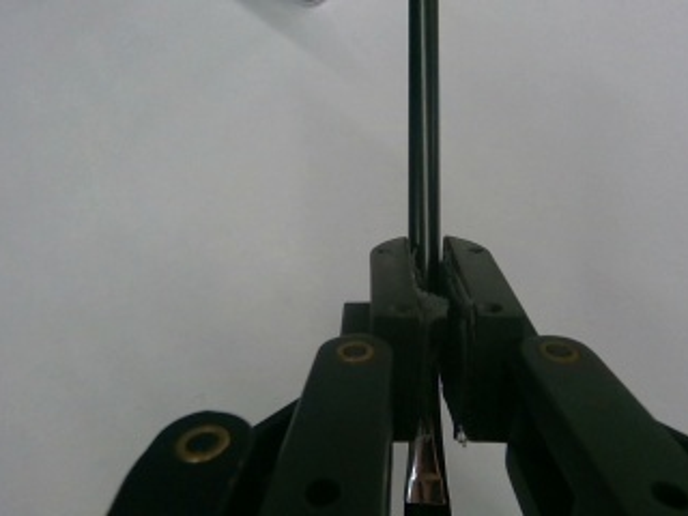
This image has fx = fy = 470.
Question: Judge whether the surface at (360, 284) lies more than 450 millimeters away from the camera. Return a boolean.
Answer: False

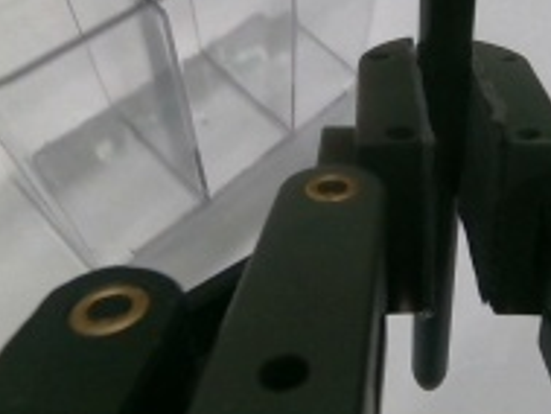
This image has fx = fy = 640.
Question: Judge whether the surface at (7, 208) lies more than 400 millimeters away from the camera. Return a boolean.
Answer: False

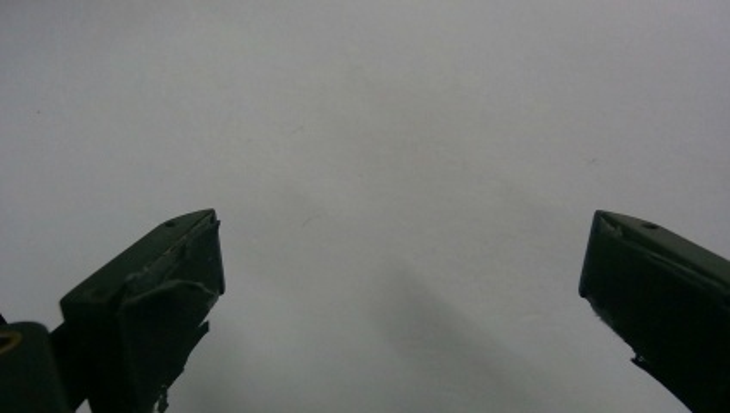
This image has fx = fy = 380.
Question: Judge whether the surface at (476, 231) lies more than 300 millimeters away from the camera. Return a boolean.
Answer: False

